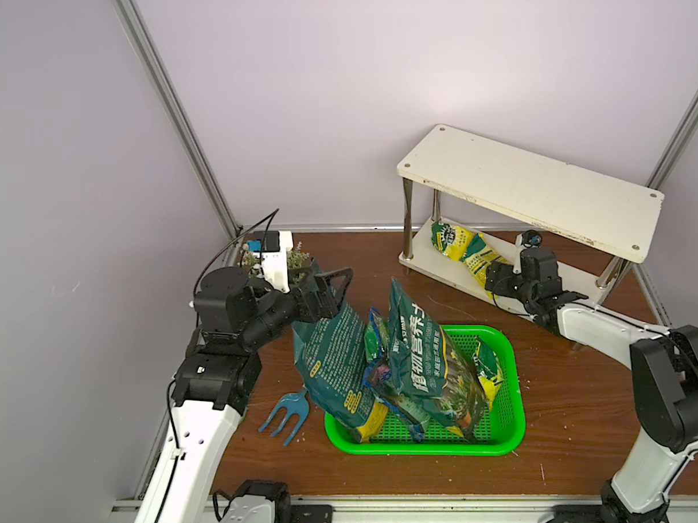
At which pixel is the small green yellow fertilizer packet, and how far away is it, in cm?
(488, 364), 84.4 cm
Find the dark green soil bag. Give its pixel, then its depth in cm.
(332, 358), 72.6 cm
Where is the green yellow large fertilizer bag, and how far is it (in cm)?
(426, 362), 72.6 cm
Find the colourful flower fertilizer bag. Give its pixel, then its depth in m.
(377, 342), 0.782 m
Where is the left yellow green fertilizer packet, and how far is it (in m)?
(459, 243), 1.067 m
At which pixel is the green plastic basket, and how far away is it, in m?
(393, 435), 0.851 m
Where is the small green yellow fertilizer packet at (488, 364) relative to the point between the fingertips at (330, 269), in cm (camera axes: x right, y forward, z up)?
29.4, 14.9, -19.3
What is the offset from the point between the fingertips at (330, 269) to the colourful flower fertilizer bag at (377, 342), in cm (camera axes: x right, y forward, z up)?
7.3, 8.8, -13.9
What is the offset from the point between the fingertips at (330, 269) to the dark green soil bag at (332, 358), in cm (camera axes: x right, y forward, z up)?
-0.2, 3.2, -15.6
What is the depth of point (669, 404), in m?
0.483
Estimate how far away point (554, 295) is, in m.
0.761
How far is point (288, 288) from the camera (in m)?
0.599
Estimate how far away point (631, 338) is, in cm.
53.6
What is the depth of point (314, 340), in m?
0.709
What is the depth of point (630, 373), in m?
0.521
